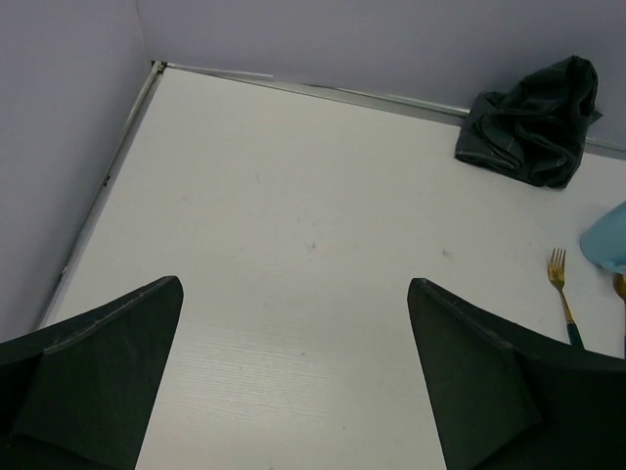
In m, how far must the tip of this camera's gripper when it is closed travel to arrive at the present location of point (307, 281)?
0.35

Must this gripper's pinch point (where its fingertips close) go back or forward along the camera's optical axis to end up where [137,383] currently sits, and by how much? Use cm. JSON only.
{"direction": "back", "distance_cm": 3.8}

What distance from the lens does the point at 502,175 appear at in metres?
0.62

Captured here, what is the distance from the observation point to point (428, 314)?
0.12 meters

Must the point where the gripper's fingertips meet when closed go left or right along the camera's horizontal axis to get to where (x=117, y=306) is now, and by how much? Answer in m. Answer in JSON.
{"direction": "left", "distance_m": 0.048}

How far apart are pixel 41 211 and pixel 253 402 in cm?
33.7

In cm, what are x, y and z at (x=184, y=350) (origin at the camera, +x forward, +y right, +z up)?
(44.1, -14.4, -12.5)

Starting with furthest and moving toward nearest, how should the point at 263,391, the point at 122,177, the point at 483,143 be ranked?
the point at 483,143 > the point at 122,177 > the point at 263,391

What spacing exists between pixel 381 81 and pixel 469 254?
333 mm

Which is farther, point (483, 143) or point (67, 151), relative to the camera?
point (483, 143)

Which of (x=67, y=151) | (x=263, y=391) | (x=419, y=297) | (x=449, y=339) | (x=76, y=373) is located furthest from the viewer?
(x=67, y=151)

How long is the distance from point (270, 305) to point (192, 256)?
12.1 cm

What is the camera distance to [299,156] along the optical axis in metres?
0.59

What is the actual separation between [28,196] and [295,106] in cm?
40.2

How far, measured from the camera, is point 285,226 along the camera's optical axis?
529 mm

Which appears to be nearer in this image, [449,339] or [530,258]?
[449,339]

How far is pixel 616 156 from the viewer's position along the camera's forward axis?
68.0 cm

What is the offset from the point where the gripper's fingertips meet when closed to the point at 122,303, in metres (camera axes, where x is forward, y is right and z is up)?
(-0.038, -0.049, -0.001)

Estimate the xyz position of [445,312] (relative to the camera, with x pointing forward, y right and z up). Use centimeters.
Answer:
(11.0, 4.0, -2.1)

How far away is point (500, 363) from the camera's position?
7.9 centimetres

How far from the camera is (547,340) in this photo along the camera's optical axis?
0.09 m

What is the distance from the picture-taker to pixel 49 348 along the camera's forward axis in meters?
0.08

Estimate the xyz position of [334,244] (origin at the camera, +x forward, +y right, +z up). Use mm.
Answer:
(524, 35, -4)

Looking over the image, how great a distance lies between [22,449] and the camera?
0.07m

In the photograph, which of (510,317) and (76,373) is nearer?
(76,373)

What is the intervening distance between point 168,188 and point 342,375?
34.2cm

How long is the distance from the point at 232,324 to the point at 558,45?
611 millimetres
